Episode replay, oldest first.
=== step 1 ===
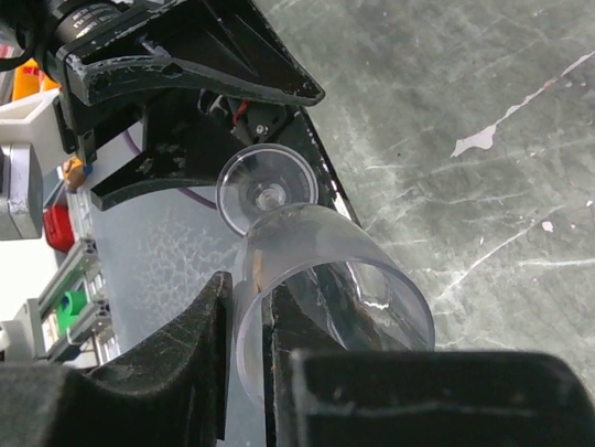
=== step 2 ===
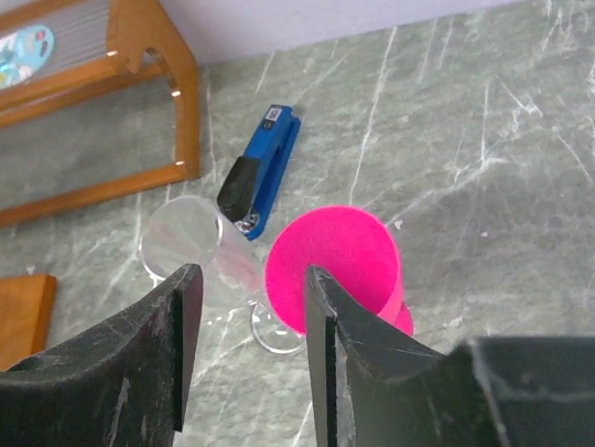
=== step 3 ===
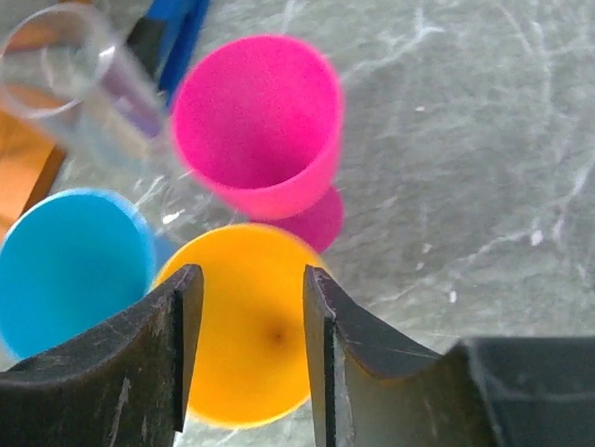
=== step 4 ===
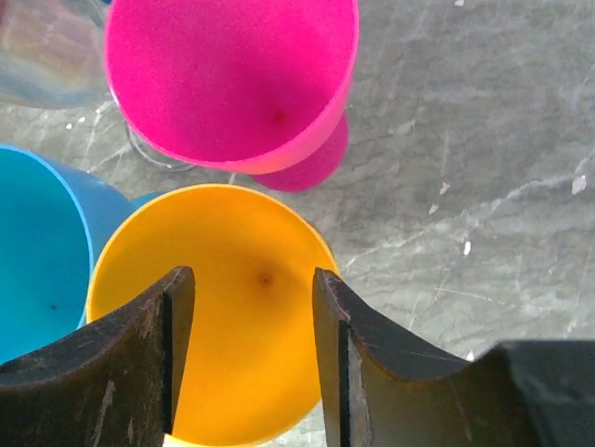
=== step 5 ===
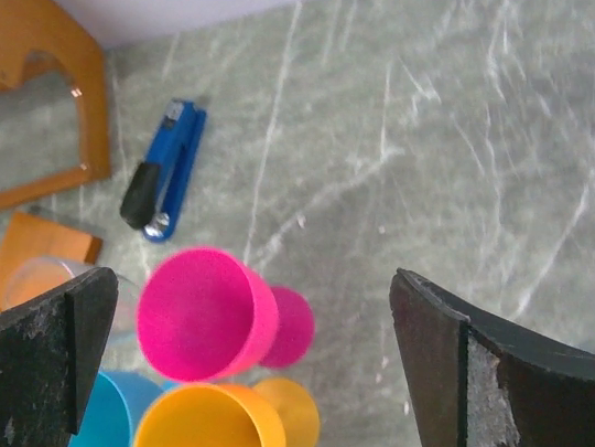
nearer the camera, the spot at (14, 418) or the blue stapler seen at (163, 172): the spot at (14, 418)
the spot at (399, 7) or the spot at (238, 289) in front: the spot at (238, 289)
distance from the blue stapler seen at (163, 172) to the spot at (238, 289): 17 cm
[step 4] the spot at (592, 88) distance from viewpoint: 29 cm
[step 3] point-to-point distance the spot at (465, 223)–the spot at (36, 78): 30 cm
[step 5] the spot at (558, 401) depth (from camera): 7 cm
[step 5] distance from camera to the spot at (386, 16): 49 cm
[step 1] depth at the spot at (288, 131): 51 cm
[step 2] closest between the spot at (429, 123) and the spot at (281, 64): the spot at (429, 123)
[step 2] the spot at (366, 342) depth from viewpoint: 9 cm
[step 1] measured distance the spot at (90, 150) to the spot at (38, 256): 263 cm
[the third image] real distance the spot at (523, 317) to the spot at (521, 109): 16 cm
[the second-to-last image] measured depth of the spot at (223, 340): 19 cm
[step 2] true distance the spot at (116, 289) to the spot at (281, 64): 33 cm
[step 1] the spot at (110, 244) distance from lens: 79 cm
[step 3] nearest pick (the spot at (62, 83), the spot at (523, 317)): the spot at (62, 83)
